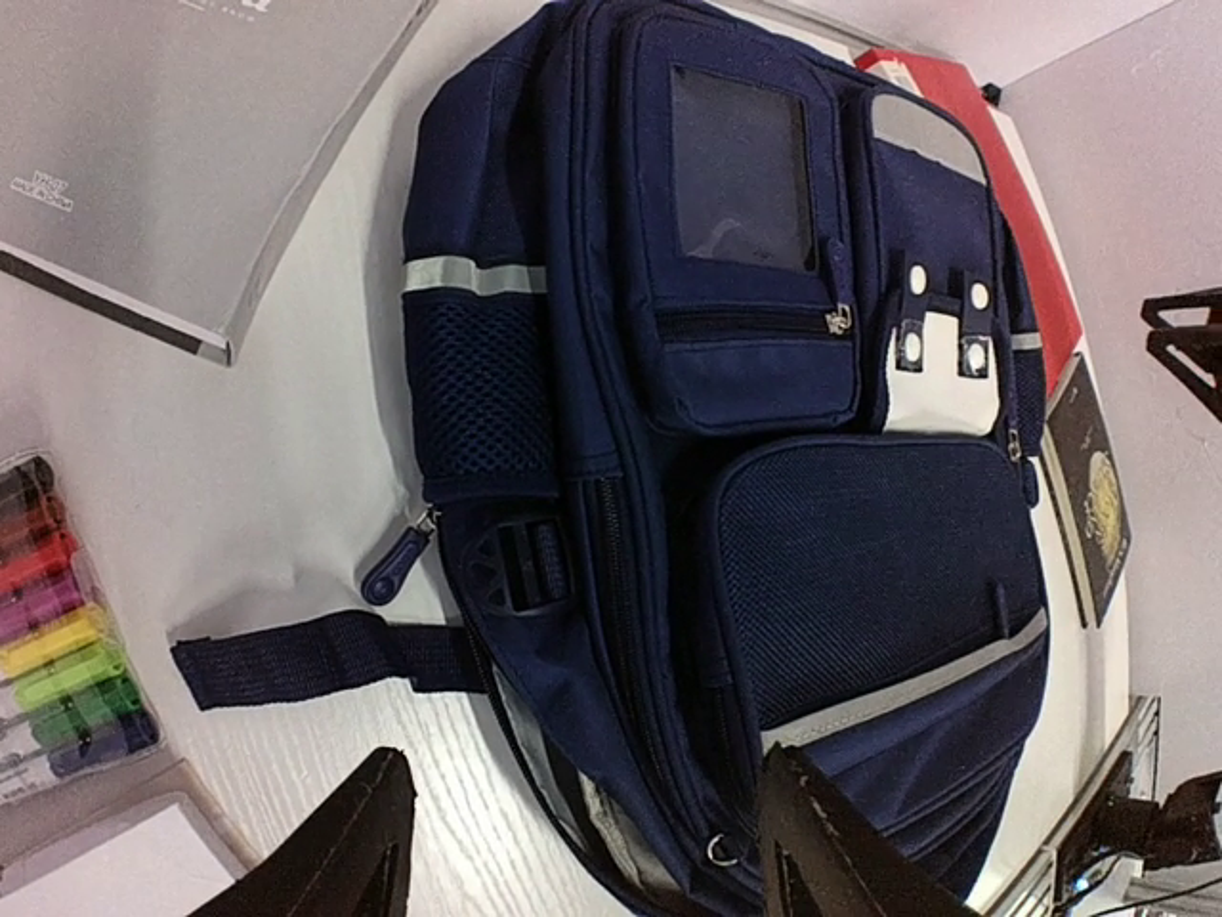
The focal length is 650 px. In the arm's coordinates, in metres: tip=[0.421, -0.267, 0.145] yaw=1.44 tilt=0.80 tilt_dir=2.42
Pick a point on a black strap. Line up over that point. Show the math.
Black strap: at (340, 650)
Going straight down, the gripper lands at: (410, 669)
Gap right in the image ≈ -0.024 m
Gap up in the image ≈ 0.007 m
Image right, in the arm's axes = (cos(yaw), sin(yaw)) = (cos(1.44), sin(1.44)) = (0.130, 0.991)
Image up, in the arm's axes = (-sin(yaw), cos(yaw)) = (-0.991, 0.130)
Move = gap right × image right + gap up × image up = -0.024 × (0.130, 0.991) + 0.007 × (-0.991, 0.130) = (-0.010, -0.023) m
New position = tip + move = (0.421, -0.267) + (-0.010, -0.023) = (0.411, -0.290) m
Length of the move = √((-0.010)² + (-0.023)²) = 0.025 m
Lined up before the move (within 0.02 m)? 0.025 ≥ 0.02, so no
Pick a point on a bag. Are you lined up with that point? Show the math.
Bag: at (728, 367)
Going straight down, the gripper lands at: (410, 669)
Gap right in the image ≈ 0.095 m
Gap up in the image ≈ 0.103 m
Image right, in the arm's axes = (cos(yaw), sin(yaw)) = (cos(1.44), sin(1.44)) = (0.130, 0.991)
Image up, in the arm's axes = (-sin(yaw), cos(yaw)) = (-0.991, 0.130)
Move = gap right × image right + gap up × image up = 0.095 × (0.130, 0.991) + 0.103 × (-0.991, 0.130) = (-0.090, 0.108) m
New position = tip + move = (0.421, -0.267) + (-0.090, 0.108) = (0.331, -0.159) m
Length of the move = √((-0.090)² + 0.108²) = 0.141 m
Lined up (within 0.02 m)? 0.141 ≥ 0.02, so no
